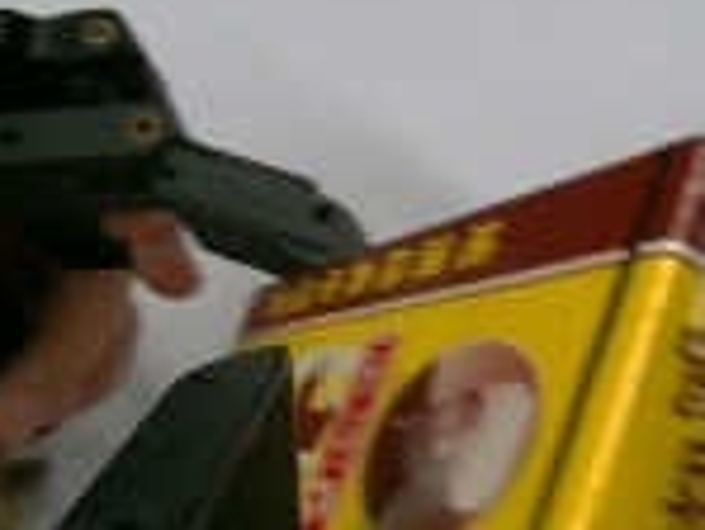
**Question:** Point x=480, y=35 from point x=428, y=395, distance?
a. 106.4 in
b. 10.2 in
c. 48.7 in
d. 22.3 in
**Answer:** b.

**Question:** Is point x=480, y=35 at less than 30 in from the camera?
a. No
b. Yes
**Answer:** b.

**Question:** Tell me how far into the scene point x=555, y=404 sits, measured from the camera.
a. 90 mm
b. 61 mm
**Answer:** a.

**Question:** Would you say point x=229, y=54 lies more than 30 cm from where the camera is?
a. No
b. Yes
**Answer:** b.

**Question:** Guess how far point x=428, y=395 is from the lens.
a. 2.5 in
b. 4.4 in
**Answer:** b.

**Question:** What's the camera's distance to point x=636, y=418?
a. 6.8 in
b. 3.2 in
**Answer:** b.

